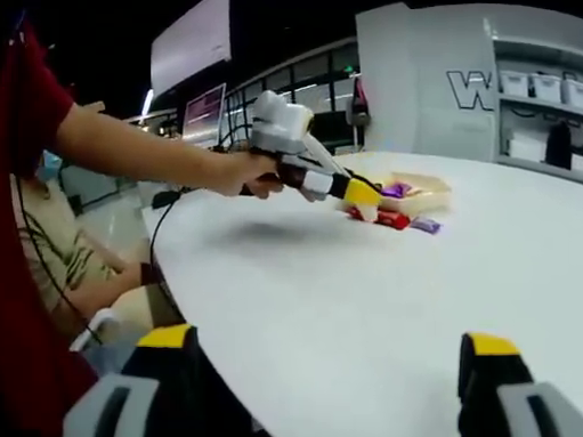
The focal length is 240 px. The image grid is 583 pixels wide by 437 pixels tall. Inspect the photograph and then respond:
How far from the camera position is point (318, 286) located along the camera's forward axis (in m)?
0.209

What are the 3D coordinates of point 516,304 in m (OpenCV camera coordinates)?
(0.183, 0.073, 0.123)

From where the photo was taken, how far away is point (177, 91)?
2.873 ft

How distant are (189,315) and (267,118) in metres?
0.229

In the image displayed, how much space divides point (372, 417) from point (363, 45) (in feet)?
10.117

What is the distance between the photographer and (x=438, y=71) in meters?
1.842

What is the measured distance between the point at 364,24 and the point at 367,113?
1183mm

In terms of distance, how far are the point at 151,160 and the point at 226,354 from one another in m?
0.247

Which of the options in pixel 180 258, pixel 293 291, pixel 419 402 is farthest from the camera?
pixel 180 258

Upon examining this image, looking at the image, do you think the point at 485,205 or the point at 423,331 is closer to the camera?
the point at 423,331

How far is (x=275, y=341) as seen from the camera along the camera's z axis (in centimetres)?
15.3

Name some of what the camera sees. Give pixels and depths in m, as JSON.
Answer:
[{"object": "worktop", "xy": [406, 278], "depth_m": 0.197}]

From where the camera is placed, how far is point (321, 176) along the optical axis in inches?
10.58

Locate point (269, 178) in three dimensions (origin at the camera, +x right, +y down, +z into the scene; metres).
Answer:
(-0.031, -0.055, 0.329)

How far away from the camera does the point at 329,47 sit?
292.2 cm

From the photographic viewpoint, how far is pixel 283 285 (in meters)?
0.217

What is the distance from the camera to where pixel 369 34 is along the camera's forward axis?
2.073m

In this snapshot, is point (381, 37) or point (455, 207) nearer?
point (455, 207)
